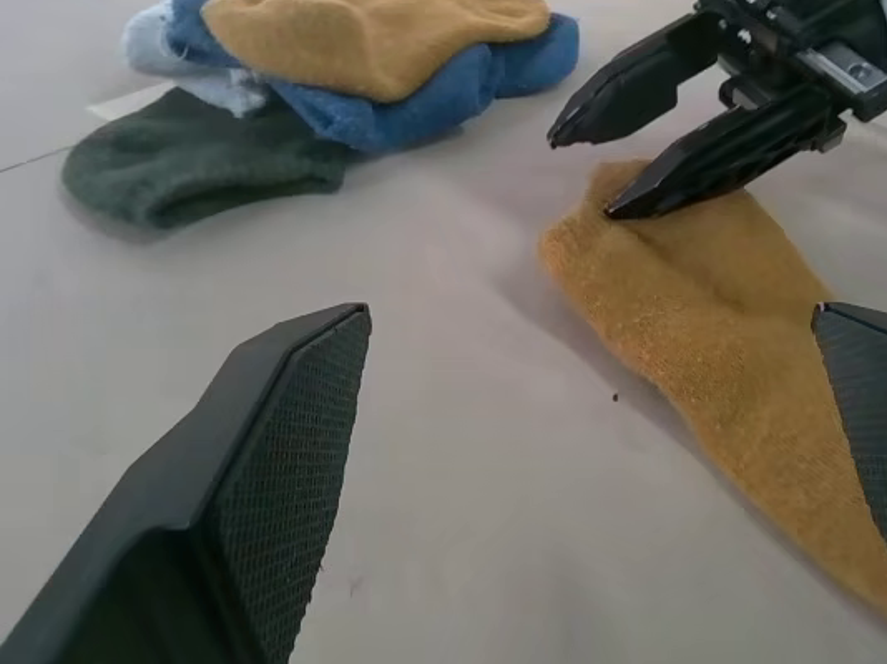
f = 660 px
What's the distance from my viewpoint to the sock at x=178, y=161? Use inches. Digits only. 9.7
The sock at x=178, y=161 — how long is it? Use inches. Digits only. 3.6
